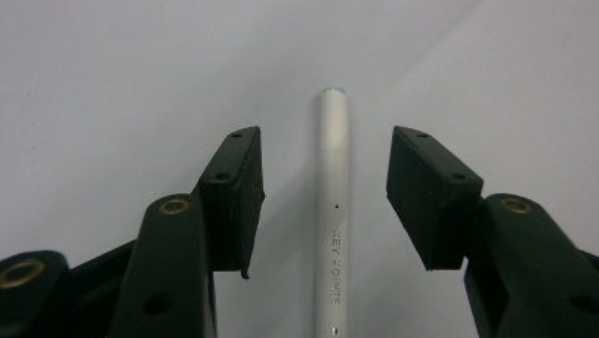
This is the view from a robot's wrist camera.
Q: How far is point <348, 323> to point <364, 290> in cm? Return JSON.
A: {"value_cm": 1.5}
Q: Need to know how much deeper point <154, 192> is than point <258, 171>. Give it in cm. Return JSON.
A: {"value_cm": 3.6}
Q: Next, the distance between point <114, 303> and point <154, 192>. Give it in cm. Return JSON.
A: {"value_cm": 8.2}
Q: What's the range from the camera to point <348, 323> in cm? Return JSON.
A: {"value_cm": 12.9}
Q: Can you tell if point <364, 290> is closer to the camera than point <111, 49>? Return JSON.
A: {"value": true}
